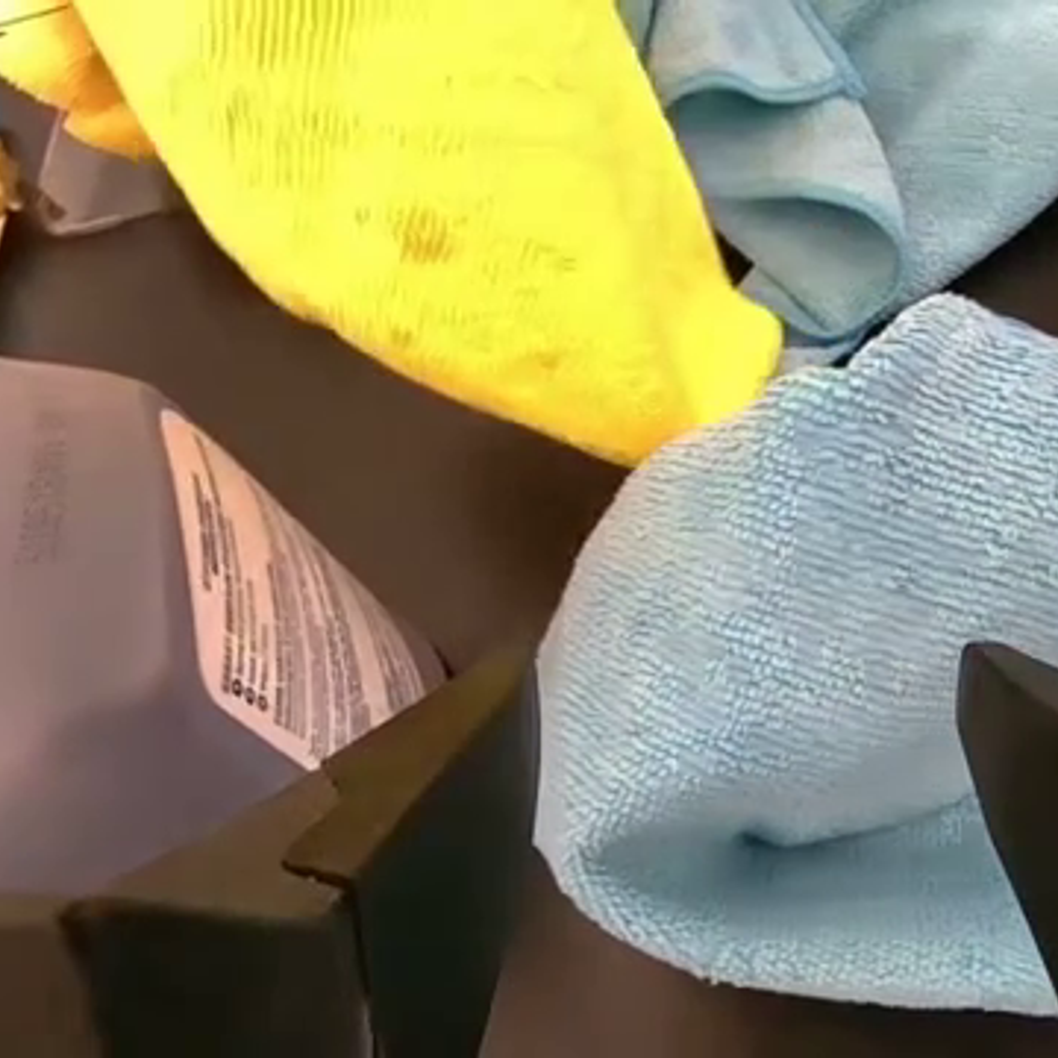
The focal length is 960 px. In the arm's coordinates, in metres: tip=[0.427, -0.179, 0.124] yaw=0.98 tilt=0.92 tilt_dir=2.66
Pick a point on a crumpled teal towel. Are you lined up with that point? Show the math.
Crumpled teal towel: pixel (862, 677)
Where the gripper would land, going straight down: (781, 876)
Offset right in the image ~ 0.016 m
Offset up in the image ~ 0.024 m
Image right, in the arm's axes = (cos(yaw), sin(yaw)) = (cos(0.98), sin(0.98)) = (0.557, 0.830)
Image up, in the arm's axes = (-sin(yaw), cos(yaw)) = (-0.830, 0.557)
Move = offset right * image right + offset up * image up = 0.016 * (0.557, 0.830) + 0.024 * (-0.830, 0.557) = (-0.011, 0.027) m
New position = tip + move = (0.427, -0.179) + (-0.011, 0.027) = (0.416, -0.152) m
Distance to move = sqrt((-0.011)**2 + 0.027**2) = 0.029 m
Lined up (within 0.02 m)? 0.029 >= 0.02, so no
